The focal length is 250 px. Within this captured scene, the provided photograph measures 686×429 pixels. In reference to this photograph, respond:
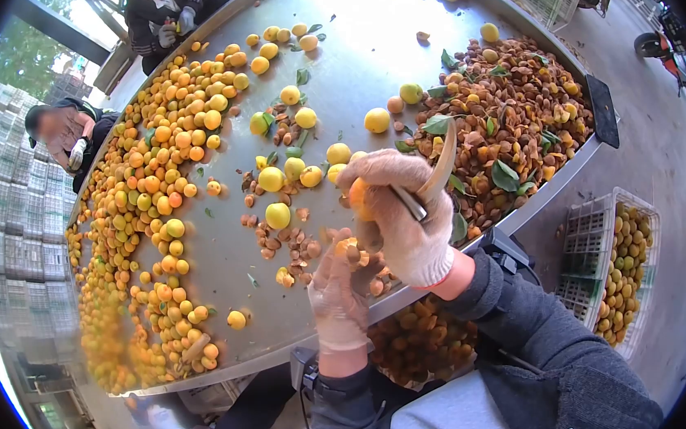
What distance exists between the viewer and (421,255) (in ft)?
0.628

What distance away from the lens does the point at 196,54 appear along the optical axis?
0.662 metres

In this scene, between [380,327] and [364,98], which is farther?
[380,327]

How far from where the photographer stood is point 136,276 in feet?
1.895

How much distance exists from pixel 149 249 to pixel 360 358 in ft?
2.479

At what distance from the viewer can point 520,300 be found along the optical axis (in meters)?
0.219

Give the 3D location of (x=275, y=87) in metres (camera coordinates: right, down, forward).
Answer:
(-0.166, -0.309, 0.541)

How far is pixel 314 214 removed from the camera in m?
0.452

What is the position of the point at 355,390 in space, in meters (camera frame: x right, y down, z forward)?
(0.016, 0.233, 0.273)

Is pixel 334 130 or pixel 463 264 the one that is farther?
pixel 334 130

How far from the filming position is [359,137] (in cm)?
44.9

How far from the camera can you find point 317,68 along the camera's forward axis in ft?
1.667

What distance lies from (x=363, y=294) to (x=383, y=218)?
15.1cm

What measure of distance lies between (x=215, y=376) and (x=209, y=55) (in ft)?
3.146

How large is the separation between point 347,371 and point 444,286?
15.9 cm

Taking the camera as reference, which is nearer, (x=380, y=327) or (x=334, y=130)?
(x=334, y=130)

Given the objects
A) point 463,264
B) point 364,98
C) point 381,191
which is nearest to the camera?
point 381,191

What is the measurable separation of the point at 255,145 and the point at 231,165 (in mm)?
72

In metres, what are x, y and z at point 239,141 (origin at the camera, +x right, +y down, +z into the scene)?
(-0.249, -0.174, 0.550)

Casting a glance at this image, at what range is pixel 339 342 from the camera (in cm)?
26.2

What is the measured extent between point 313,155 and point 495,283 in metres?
0.381

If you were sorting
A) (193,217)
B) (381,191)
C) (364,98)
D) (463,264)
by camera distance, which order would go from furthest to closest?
(193,217)
(364,98)
(463,264)
(381,191)

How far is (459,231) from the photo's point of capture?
0.364m
